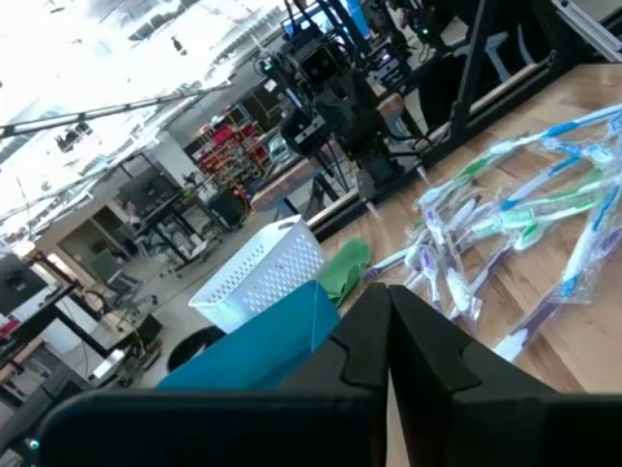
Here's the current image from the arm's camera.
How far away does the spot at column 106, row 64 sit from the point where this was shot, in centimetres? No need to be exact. 456 cm
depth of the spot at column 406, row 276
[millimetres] 483 mm
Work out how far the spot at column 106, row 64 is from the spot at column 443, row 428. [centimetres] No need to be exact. 528 cm
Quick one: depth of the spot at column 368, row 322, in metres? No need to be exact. 0.08 m
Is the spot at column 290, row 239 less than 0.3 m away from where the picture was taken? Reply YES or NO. NO
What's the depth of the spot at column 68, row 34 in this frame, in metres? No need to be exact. 4.29 m
